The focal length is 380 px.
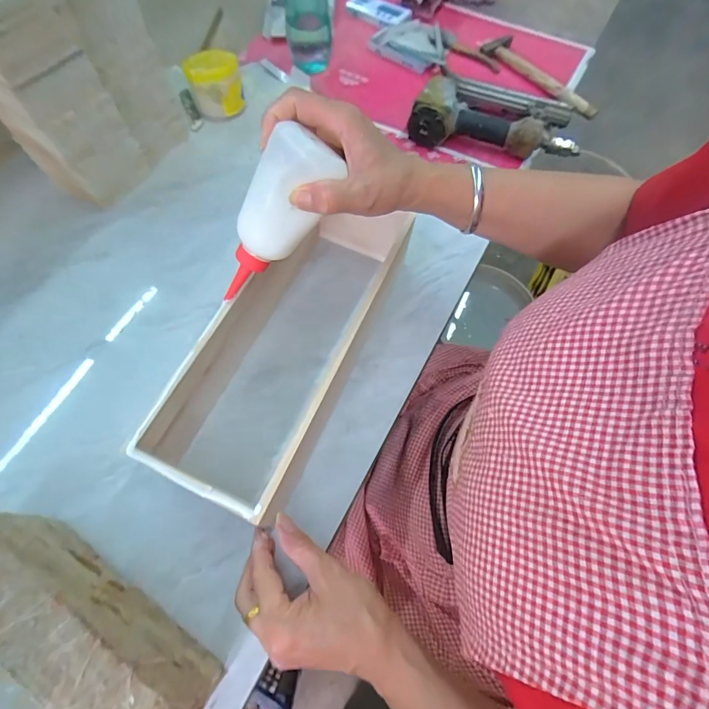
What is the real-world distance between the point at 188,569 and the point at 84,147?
1.586 ft

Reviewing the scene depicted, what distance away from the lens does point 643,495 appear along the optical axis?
149 mm

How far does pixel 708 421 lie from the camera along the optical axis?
0.468ft

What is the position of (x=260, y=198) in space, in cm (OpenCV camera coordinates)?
(-7.2, -12.0, 29.3)

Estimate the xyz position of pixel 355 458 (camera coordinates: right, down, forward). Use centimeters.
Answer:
(0.1, 10.7, 39.1)

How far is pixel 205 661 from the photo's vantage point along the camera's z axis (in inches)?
11.81

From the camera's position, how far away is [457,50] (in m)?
0.72

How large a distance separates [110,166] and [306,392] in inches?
15.13

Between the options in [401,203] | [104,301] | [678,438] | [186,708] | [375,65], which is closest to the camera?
[678,438]

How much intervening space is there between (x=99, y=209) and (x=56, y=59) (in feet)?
0.54

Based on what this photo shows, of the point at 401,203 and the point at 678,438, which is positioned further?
the point at 401,203

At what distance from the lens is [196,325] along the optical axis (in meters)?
0.45

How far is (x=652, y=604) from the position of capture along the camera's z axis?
0.13 m

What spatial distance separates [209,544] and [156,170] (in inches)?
19.17

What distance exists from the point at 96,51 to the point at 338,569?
1.870 feet

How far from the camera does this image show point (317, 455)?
0.39 metres

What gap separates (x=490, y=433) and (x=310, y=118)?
258 millimetres

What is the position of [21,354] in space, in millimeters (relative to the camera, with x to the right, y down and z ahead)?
(-371, 0, 425)

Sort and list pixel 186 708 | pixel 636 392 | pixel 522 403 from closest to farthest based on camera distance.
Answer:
1. pixel 636 392
2. pixel 522 403
3. pixel 186 708

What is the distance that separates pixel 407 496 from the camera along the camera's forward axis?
398 mm

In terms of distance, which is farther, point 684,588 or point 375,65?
point 375,65

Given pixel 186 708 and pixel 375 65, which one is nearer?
pixel 186 708

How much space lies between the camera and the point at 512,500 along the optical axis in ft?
0.62
